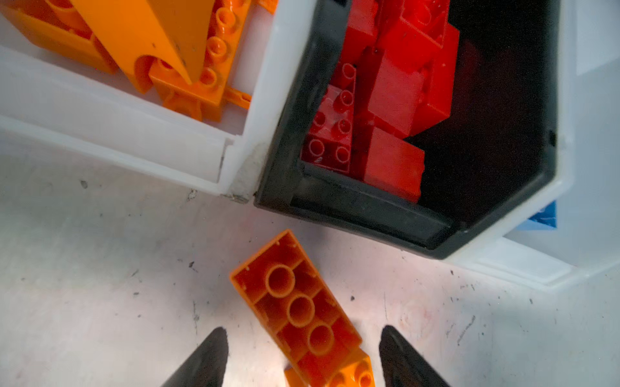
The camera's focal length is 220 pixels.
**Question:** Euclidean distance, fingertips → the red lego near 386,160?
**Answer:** 9 centimeters.

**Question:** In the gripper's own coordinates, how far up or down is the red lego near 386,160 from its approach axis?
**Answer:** 5 centimeters up.

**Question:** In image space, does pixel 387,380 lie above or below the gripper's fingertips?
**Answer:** Below.

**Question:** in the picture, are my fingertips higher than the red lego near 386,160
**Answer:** No.

